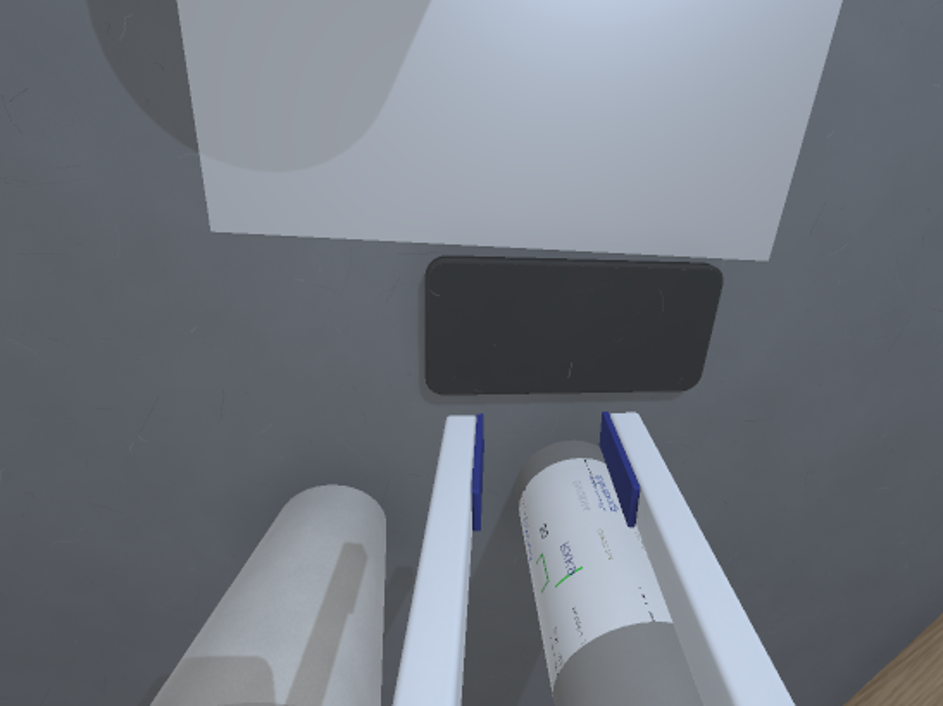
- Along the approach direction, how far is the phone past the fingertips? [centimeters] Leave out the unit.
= 10.5
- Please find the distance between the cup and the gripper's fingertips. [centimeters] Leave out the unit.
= 13.8
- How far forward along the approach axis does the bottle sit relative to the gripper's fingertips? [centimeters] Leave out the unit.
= 2.9
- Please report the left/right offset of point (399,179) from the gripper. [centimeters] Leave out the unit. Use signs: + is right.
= -5.3
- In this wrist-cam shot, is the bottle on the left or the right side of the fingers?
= right
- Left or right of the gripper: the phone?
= right
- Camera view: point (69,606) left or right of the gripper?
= left
